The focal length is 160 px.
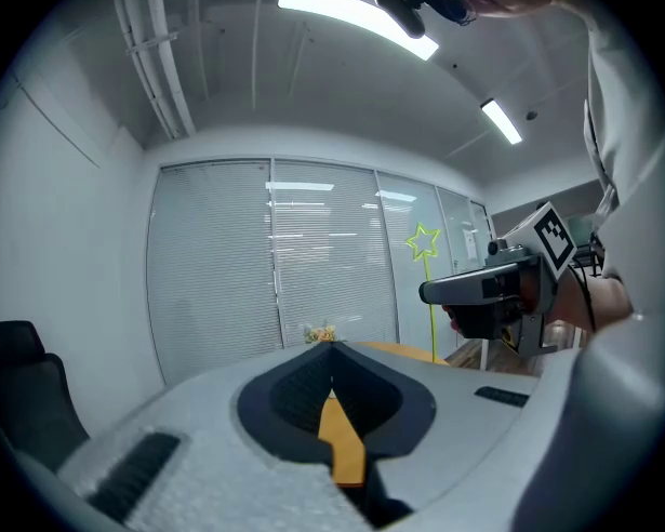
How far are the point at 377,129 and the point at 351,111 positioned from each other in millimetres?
410

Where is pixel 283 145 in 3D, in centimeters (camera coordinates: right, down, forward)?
(-47.1, -117.4, 133.1)

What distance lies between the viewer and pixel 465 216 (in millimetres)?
2188

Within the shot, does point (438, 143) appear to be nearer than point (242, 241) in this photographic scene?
No

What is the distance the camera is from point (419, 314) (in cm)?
162.1

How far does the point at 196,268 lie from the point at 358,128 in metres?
2.28

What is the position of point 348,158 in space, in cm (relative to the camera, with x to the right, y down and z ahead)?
(17.7, -115.5, 155.4)

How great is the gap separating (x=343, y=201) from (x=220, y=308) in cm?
138.5

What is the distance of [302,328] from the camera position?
1.24 m

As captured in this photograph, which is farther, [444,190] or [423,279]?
[444,190]

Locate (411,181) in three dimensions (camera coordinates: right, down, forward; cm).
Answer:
(100.9, -107.9, 182.4)

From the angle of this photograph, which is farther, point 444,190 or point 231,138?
point 444,190

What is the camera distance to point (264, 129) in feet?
4.18

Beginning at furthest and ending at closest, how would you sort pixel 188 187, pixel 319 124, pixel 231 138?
pixel 319 124
pixel 231 138
pixel 188 187

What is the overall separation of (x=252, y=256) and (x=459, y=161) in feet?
12.60

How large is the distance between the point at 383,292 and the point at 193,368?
1.76m

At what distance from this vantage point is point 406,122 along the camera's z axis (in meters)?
1.87

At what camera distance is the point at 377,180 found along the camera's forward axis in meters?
1.62

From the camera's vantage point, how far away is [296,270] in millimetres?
1275

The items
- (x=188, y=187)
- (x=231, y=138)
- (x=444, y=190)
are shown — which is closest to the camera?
(x=188, y=187)

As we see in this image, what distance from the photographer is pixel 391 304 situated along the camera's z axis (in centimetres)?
152.5

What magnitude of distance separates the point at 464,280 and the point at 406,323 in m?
1.66

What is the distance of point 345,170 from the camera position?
1520 mm
